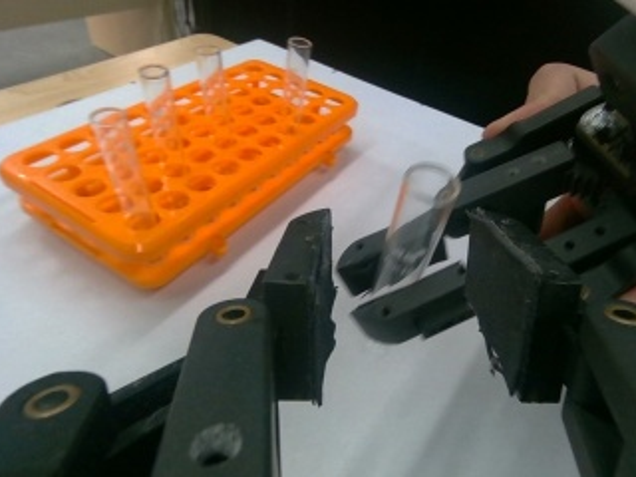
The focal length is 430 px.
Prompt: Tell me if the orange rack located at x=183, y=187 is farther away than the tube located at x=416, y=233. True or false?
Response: True.

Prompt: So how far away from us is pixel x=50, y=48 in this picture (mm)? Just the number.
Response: 2026

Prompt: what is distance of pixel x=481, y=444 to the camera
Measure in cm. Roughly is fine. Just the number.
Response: 22

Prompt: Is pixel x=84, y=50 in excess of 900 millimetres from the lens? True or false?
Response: True.

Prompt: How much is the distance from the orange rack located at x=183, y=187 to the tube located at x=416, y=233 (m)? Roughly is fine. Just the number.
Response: 0.19

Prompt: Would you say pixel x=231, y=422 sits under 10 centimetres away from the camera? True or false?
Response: True.

